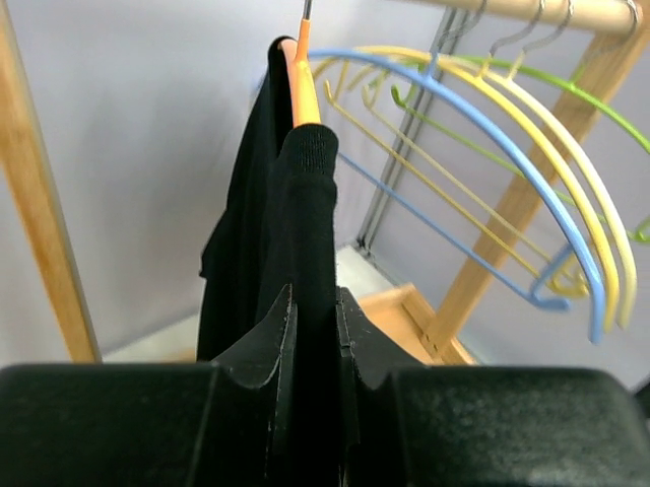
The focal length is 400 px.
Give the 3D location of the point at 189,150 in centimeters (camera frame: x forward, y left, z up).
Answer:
(47.5, 16.5, 11.6)

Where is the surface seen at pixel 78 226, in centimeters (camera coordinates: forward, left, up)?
(43.8, 27.7, 2.3)

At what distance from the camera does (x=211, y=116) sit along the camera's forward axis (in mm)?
466

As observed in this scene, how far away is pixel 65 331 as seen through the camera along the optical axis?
0.27 meters

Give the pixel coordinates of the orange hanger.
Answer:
(303, 86)

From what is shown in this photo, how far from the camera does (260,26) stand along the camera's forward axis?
0.43m

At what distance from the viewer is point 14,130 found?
17.9 cm

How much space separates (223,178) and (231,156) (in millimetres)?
33

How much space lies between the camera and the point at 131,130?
410mm

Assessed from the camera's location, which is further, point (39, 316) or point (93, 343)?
point (39, 316)

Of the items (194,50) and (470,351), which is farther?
(470,351)

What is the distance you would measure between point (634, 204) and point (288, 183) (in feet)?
1.98

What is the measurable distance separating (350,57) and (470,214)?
1.527 ft

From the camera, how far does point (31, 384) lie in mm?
33

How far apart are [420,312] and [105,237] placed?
0.55m

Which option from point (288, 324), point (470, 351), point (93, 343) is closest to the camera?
point (288, 324)

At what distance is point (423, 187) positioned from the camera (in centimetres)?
79.3

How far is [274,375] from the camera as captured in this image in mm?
73
